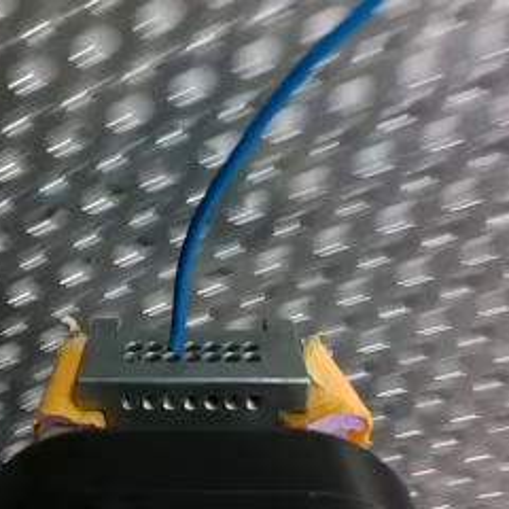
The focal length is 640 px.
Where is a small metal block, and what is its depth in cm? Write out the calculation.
Location: (225, 384)
Endpoints: (79, 374), (306, 374)
Size in the image = 306 - 79 = 227 px
Physical size: about 4.0 cm
Depth = focal length * physical size / size in the image = 640 * 4.0 / 227 = 11.3 cm
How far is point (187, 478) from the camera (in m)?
0.08
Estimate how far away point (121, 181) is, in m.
0.19
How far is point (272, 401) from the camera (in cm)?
11.3
